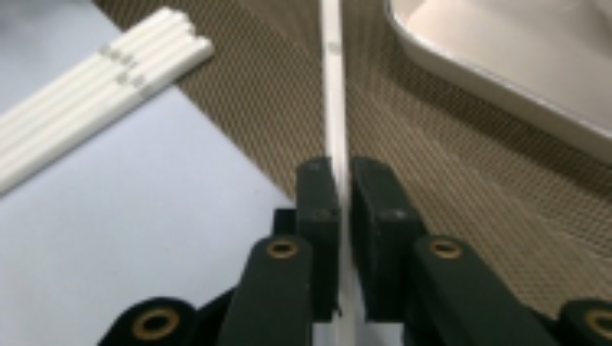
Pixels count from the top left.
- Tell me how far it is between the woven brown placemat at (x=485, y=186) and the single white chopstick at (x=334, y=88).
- 0.059 m
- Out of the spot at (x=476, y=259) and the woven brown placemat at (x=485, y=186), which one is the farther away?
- the woven brown placemat at (x=485, y=186)
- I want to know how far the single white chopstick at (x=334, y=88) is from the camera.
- 0.133 m
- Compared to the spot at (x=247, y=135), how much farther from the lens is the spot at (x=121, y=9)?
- 0.047 m
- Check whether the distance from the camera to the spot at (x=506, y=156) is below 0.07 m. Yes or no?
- no
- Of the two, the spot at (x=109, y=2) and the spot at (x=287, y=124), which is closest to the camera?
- the spot at (x=287, y=124)
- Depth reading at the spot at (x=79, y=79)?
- 0.157 m
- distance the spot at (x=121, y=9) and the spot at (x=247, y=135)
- 0.109 m
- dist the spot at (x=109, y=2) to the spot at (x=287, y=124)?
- 0.127 m
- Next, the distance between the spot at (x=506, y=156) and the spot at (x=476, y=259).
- 0.073 m
